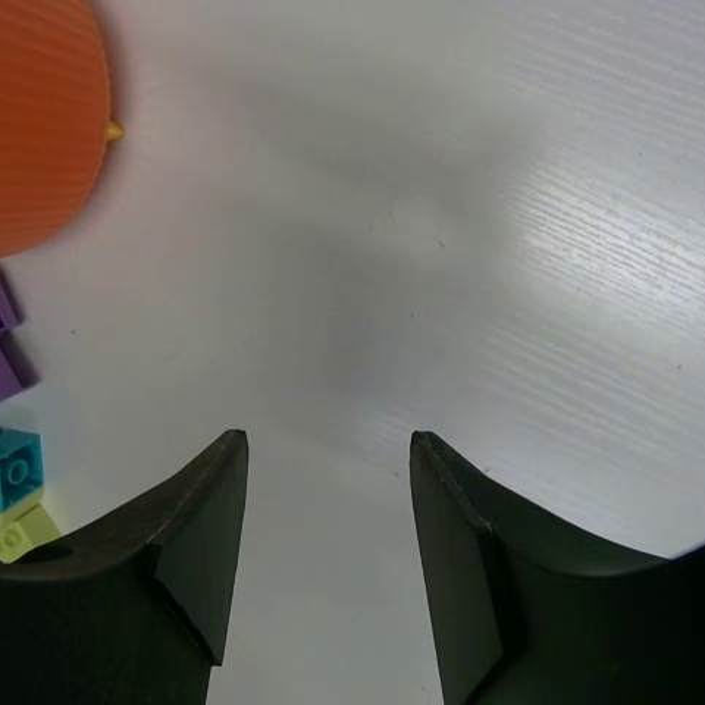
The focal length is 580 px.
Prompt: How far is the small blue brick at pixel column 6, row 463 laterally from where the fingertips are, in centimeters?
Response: left by 16.9cm

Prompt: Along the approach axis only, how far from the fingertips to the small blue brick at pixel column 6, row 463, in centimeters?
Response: 7.5cm

